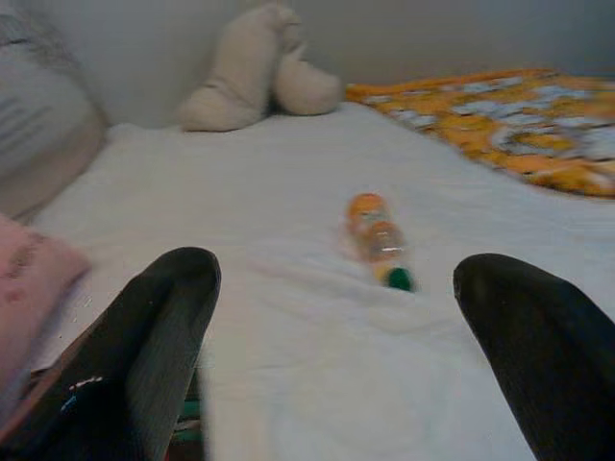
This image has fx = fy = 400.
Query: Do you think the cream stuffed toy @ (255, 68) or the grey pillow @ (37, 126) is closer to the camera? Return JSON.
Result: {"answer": "grey pillow"}
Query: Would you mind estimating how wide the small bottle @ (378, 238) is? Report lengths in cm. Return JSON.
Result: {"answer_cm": 6.3}
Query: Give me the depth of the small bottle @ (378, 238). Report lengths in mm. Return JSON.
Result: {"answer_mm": 496}
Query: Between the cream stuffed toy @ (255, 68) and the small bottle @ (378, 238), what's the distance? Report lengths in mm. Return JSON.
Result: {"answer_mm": 787}
